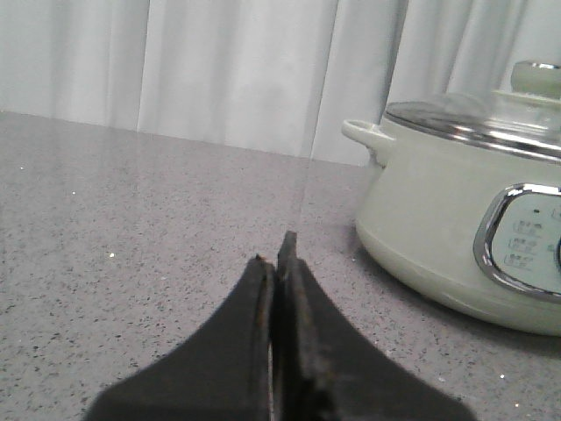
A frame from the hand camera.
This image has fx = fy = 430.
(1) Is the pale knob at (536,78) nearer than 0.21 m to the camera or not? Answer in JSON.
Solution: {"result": false}
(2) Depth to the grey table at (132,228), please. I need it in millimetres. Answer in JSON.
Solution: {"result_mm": 399}
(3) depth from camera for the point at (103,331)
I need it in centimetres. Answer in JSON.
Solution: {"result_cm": 25.8}
